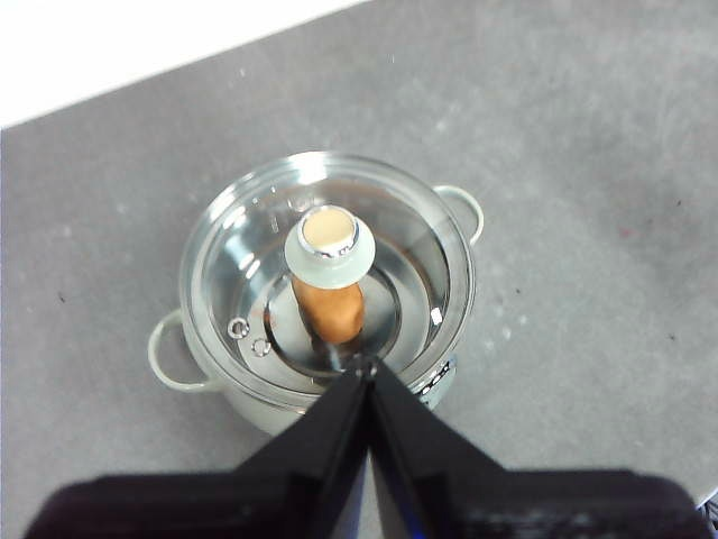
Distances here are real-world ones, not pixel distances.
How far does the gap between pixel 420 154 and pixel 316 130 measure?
0.463 feet

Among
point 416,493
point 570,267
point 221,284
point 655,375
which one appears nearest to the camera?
point 416,493

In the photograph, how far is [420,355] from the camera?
0.402 metres

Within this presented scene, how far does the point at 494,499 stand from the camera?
0.174 feet

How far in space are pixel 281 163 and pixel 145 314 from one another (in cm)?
23.7

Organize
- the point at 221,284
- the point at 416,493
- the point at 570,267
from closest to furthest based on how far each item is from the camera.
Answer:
the point at 416,493 < the point at 221,284 < the point at 570,267

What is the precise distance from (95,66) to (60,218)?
21.4cm

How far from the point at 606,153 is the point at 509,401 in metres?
0.369

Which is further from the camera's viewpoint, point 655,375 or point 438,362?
point 655,375

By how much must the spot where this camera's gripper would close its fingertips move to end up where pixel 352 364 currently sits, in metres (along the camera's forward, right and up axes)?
(-0.012, -0.003, 0.005)

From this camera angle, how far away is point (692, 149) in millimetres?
678

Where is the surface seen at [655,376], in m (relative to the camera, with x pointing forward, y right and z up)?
(0.532, 0.299, -0.111)

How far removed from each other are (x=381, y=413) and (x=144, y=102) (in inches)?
28.44

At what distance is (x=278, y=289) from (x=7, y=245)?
338 mm

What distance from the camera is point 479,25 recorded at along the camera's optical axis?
2.600 feet

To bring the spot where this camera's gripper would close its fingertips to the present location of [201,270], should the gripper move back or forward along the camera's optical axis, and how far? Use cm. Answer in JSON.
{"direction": "forward", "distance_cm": 29.3}

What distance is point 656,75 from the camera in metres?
0.745

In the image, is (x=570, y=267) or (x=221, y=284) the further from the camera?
(x=570, y=267)

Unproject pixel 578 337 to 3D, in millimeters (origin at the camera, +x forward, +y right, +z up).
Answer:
(551, 227, -73)

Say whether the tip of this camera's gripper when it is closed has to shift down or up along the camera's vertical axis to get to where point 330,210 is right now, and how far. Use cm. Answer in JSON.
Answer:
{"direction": "up", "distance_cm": 7.2}

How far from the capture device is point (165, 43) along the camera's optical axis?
699 millimetres

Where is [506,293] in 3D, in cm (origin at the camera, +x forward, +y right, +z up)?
(57.5, 15.7, -2.7)

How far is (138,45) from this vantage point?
0.680 meters

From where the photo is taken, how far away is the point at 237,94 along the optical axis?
70.8 cm

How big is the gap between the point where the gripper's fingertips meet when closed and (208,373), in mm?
302

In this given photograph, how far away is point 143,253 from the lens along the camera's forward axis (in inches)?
23.26
